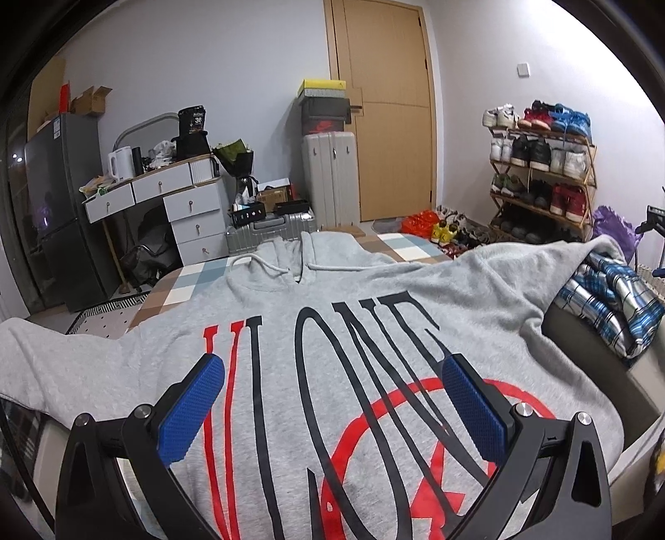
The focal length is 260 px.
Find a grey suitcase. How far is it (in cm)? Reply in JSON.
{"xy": [329, 178], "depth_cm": 130.5}
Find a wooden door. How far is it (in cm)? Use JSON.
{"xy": [382, 112], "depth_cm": 156.4}
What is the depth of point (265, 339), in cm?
31.6
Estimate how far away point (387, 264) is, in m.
0.445
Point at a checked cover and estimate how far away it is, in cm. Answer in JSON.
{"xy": [187, 281], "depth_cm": 48.0}
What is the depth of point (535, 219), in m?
1.052
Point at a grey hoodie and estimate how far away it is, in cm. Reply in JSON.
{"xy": [333, 315], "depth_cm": 35.5}
